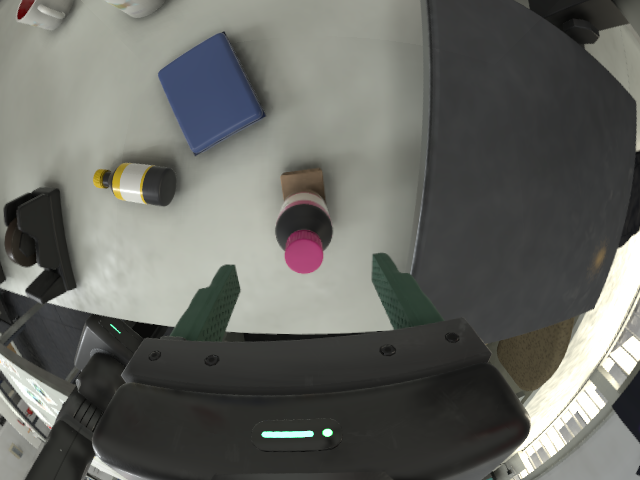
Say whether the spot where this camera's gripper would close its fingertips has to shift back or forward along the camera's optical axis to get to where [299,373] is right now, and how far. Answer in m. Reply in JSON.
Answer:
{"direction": "back", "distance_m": 0.101}

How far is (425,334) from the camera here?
0.231 feet

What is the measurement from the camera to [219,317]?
12.0 centimetres

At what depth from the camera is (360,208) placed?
348mm

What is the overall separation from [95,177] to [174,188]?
13.2 centimetres

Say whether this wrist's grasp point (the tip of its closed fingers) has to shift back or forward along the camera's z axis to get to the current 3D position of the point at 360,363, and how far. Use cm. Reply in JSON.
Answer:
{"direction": "back", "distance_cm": 9.9}

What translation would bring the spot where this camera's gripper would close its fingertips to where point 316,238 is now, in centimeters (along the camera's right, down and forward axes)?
(0.7, -2.2, 2.6)

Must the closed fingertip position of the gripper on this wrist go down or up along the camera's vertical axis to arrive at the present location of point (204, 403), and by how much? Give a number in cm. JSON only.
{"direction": "down", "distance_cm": 1.9}

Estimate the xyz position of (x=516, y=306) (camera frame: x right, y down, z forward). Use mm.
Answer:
(272, 92, 279)

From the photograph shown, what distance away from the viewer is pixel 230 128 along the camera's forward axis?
0.883ft

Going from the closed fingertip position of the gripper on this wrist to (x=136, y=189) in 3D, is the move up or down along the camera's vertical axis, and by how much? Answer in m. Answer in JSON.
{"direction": "up", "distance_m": 0.085}

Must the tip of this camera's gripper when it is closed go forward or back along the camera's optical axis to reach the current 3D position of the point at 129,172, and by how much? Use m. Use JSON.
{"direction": "forward", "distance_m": 0.102}

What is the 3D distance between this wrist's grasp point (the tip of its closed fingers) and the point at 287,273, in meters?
0.22

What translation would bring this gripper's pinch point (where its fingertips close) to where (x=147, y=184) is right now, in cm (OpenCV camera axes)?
(-20.4, -9.0, 10.5)

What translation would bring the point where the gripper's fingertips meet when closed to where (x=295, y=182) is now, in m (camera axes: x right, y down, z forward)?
(-0.019, -0.088, 0.134)

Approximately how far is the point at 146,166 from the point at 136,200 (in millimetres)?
46

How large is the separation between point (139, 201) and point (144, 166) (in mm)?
46

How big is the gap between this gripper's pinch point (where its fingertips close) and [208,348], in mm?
96

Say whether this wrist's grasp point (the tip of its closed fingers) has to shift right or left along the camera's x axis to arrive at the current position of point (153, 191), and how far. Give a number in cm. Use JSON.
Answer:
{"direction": "left", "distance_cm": 19.5}

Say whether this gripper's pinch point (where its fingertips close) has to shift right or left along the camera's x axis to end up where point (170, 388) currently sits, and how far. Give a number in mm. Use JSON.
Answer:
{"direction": "left", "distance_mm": 32}
